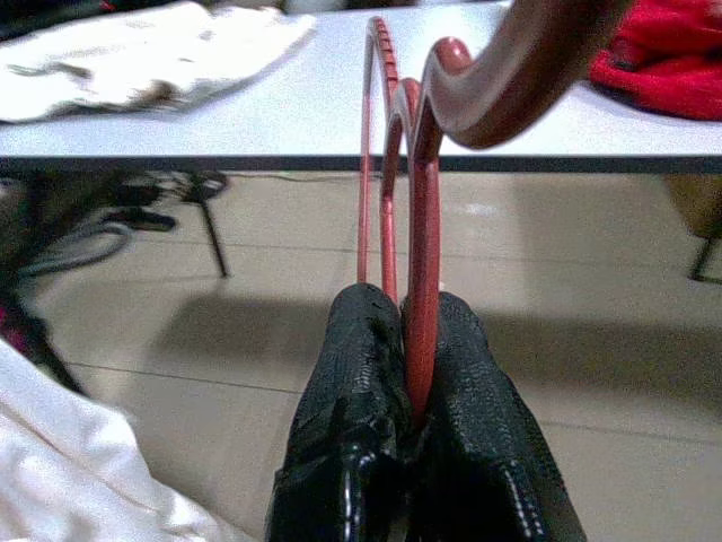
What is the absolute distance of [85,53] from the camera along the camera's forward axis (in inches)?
23.66

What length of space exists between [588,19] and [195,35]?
0.766m

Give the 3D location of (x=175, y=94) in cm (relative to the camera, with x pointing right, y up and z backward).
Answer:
(-20.5, 19.0, -49.7)

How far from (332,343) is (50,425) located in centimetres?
31.3

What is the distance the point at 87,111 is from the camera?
0.527 meters

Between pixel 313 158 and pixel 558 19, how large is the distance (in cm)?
35.9

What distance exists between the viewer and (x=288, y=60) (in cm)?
65.6

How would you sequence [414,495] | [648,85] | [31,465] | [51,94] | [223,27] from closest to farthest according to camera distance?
[414,495]
[31,465]
[648,85]
[51,94]
[223,27]

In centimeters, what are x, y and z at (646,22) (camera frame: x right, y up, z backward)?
(27.3, 23.7, -44.0)

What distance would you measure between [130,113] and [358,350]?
1.796ft

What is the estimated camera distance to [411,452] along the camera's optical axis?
0.199 ft

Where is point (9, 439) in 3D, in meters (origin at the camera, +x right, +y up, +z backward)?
(-0.210, -0.101, -0.271)

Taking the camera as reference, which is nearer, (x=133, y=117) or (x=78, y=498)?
(x=78, y=498)

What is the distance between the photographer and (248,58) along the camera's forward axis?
0.618 meters

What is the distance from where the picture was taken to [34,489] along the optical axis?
10.77 inches

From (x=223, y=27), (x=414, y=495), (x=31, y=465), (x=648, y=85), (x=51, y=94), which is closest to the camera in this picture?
(x=414, y=495)

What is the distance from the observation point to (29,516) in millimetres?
269

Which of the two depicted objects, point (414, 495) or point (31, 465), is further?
point (31, 465)

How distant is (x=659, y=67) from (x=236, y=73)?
17.65 inches

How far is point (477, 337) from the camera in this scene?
74 millimetres

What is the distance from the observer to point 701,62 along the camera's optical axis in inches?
16.70

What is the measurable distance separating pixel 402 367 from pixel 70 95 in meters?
0.626

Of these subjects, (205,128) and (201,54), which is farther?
(201,54)
